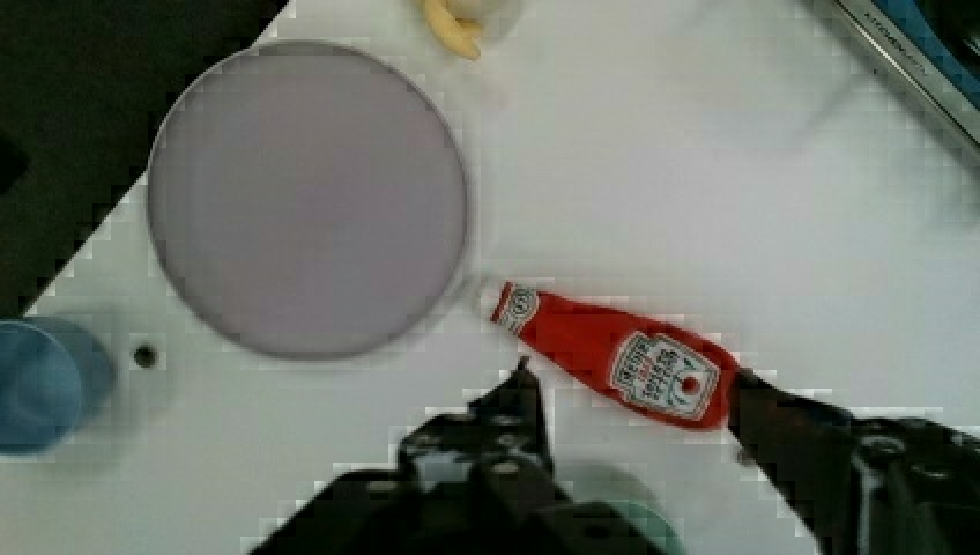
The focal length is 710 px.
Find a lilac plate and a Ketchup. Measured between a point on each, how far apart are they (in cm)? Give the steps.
Lilac plate: at (306, 197), depth ≈ 55.1 cm
Ketchup: at (613, 357), depth ≈ 52.9 cm
Difference in the image plane ≈ 26.3 cm
Depth difference = 55.1 − 52.9 = 2.2 cm
Distance = √(difference in the image plane² + depth difference²) = √(26.3² + 2.2²) = 26.4 cm
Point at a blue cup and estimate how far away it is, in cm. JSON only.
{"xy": [40, 382], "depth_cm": 54.0}
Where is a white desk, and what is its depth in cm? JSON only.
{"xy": [694, 174], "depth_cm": 56.8}
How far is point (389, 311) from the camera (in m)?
0.560
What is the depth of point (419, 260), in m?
0.563
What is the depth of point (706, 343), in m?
0.530
